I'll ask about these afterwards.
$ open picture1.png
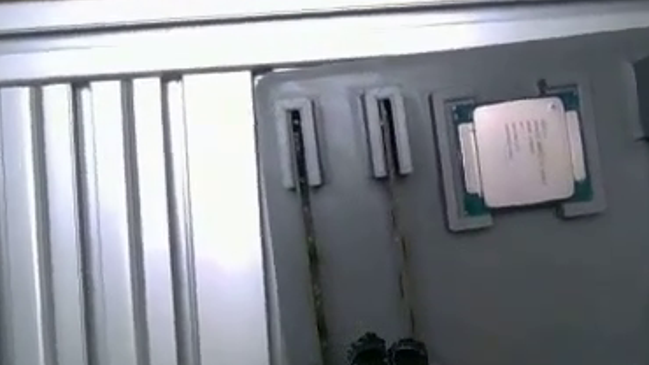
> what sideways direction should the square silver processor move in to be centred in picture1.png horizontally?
left
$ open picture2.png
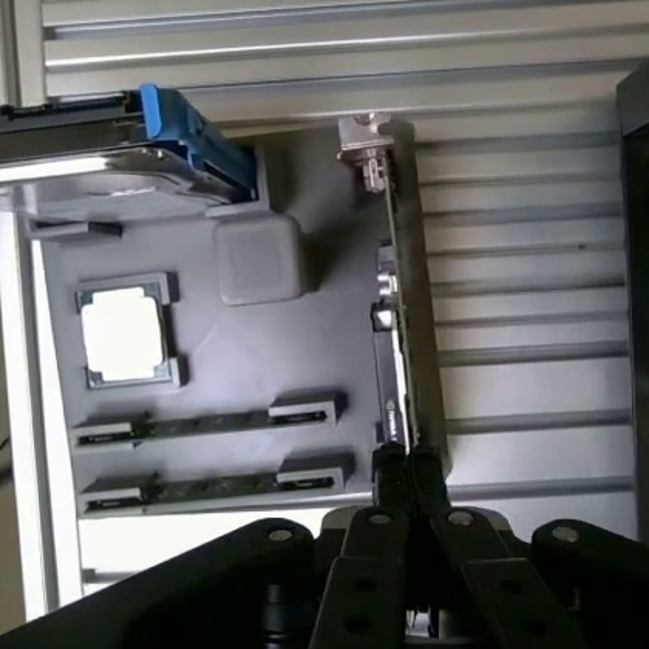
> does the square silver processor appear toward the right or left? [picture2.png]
left
